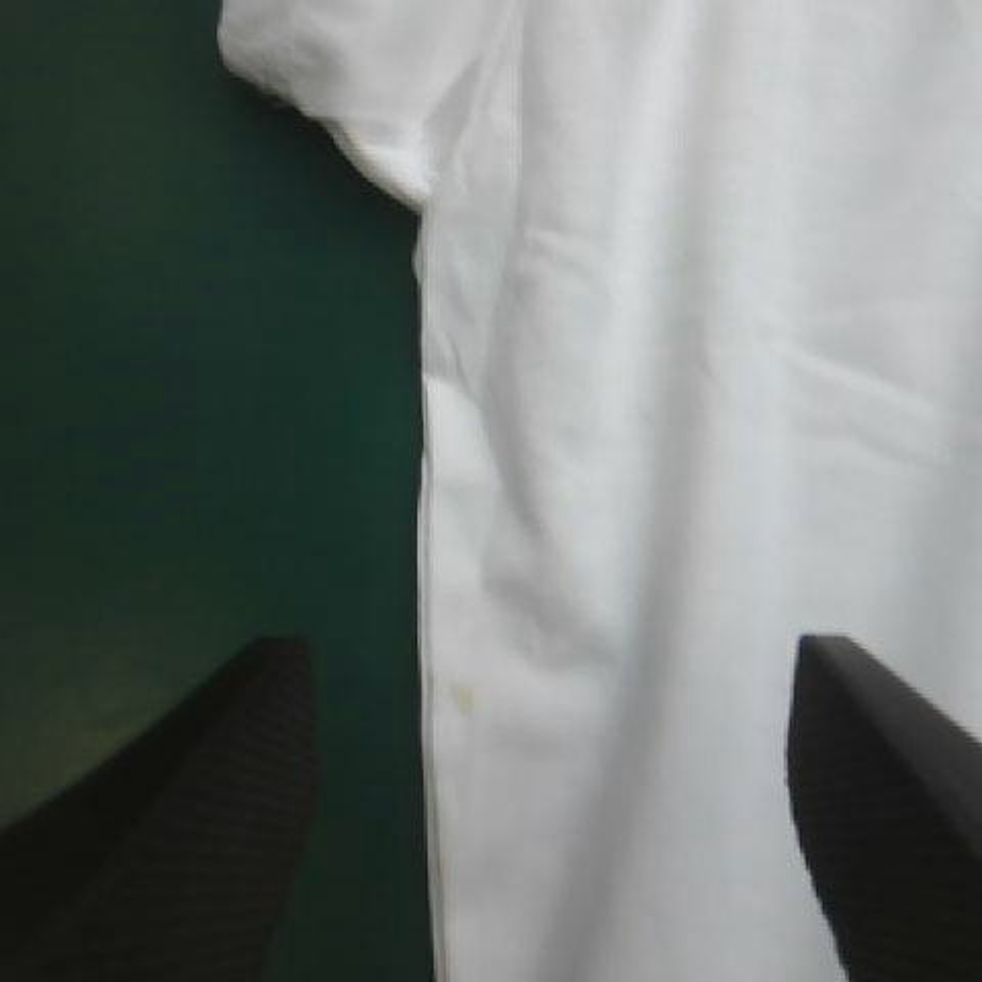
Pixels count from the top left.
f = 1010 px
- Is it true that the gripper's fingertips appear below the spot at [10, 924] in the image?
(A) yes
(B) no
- B
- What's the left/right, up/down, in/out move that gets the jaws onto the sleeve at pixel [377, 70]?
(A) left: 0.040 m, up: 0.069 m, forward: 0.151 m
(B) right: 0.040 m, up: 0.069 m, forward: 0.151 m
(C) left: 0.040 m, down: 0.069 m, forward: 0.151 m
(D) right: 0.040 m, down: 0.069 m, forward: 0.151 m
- A
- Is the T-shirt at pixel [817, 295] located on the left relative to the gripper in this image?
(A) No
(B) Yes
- A
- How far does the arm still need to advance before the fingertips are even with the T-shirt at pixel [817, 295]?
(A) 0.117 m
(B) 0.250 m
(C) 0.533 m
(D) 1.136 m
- A
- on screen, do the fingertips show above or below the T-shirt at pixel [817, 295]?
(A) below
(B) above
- A
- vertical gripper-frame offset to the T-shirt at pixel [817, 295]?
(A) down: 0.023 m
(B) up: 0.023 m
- B
